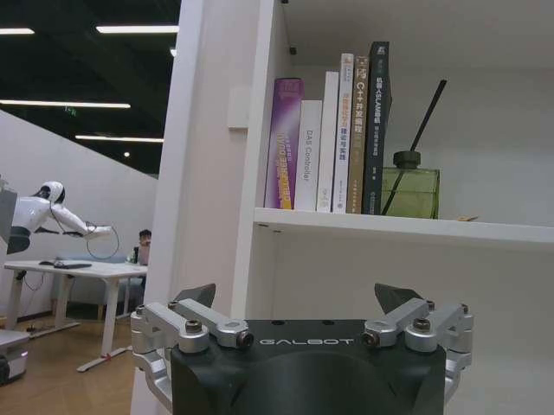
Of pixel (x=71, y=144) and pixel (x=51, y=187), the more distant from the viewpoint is pixel (x=71, y=144).
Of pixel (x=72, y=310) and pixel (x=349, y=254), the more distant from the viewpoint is pixel (x=72, y=310).
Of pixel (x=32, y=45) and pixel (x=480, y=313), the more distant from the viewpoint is pixel (x=32, y=45).
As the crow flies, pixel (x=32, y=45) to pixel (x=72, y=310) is 3.8 m.
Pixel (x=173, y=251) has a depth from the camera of 0.7 m.
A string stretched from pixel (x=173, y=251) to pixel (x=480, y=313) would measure 0.6 m.
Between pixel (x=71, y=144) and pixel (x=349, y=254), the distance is 4.4 m.
